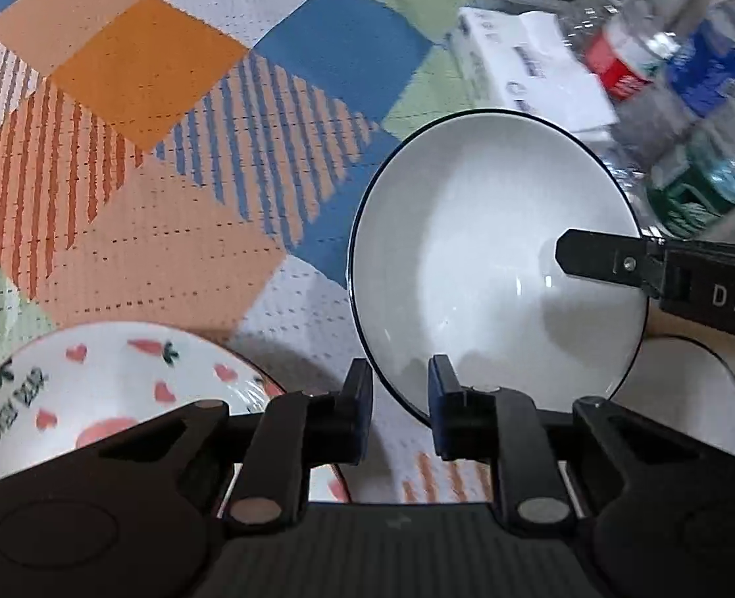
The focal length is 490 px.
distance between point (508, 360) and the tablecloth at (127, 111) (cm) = 29.6
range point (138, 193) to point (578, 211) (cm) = 25.4
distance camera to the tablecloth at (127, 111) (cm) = 29.8
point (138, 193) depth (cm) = 28.2
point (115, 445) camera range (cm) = 7.8
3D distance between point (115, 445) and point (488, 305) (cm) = 13.2
